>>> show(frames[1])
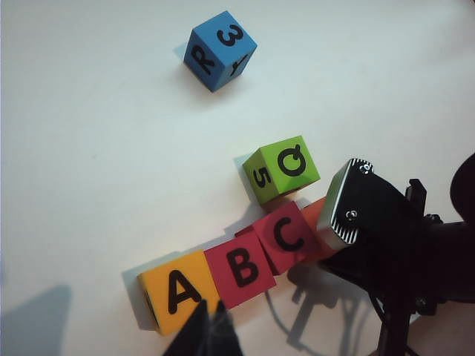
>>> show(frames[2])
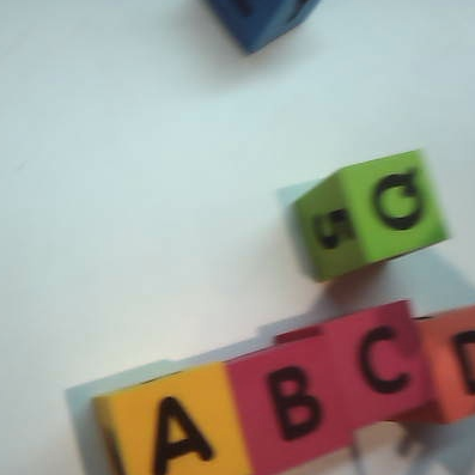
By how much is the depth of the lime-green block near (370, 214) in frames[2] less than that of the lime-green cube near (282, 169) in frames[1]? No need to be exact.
6 centimetres

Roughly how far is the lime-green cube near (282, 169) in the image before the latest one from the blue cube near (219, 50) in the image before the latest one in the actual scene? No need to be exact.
approximately 14 centimetres

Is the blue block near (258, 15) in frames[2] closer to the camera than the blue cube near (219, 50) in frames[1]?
yes

